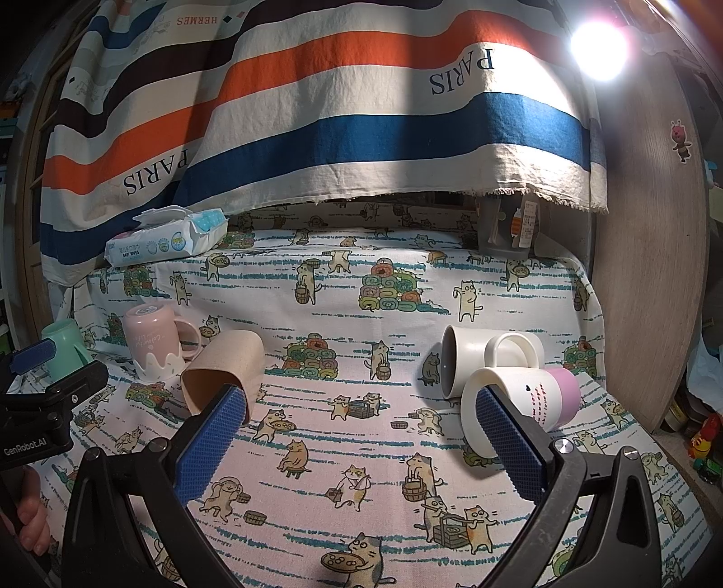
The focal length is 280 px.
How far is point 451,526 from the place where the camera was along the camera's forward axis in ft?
0.455

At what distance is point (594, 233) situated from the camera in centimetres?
29.2

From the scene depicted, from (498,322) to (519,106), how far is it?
26.5 centimetres

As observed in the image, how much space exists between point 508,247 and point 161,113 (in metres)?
0.558

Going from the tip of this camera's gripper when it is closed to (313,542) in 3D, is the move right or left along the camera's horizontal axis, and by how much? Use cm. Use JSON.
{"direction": "left", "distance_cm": 3.3}

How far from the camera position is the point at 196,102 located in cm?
30.7

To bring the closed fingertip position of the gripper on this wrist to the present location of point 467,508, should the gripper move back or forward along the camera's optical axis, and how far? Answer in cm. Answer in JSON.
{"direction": "forward", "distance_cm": 2.5}

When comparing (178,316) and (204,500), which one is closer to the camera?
(204,500)

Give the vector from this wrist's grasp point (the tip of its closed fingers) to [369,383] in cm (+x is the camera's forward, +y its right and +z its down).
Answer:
(19.7, 0.9, 5.8)

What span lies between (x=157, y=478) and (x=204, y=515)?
151mm

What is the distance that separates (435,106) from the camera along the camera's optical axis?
292 millimetres

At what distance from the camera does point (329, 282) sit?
1.081 ft

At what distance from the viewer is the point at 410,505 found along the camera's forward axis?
0.523 feet

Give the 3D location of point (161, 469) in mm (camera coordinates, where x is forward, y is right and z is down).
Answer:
(52, -55, 45)

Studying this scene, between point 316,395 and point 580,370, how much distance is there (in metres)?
0.365

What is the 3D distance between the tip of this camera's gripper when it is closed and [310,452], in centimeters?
13.4

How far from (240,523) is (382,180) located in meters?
0.389

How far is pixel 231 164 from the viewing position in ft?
1.133

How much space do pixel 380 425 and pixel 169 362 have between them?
0.933 ft

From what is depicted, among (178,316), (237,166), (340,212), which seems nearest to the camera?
(178,316)

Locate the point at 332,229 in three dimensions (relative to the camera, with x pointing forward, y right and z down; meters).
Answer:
(0.425, -0.046, -0.120)

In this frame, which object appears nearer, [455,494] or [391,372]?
[455,494]

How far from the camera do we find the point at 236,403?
0.099 metres

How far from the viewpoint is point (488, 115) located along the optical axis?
0.724 ft

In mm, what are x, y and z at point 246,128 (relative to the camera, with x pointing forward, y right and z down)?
(315, -165, -254)

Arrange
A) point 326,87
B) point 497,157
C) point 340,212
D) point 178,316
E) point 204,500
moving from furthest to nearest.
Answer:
point 340,212
point 178,316
point 326,87
point 497,157
point 204,500

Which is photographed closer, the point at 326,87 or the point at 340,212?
the point at 326,87
